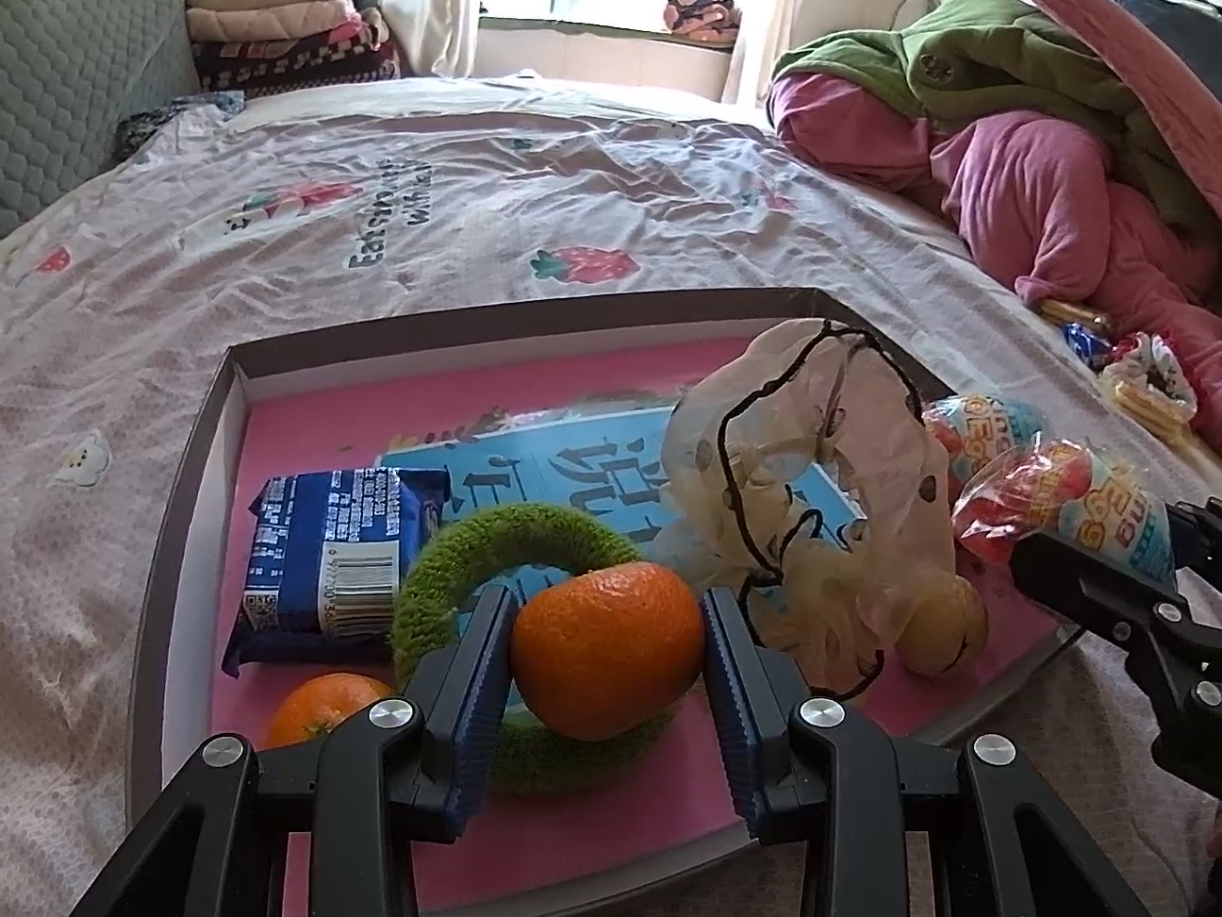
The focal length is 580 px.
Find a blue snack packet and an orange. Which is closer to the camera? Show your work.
Blue snack packet: at (337, 543), depth ≈ 14.5 cm
Orange: at (609, 645), depth ≈ 9.9 cm
Comparison: 9.9 < 14.5
Closer to the camera: orange
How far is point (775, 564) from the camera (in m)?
0.148
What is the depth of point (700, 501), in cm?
15.5
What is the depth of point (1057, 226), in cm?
45.7
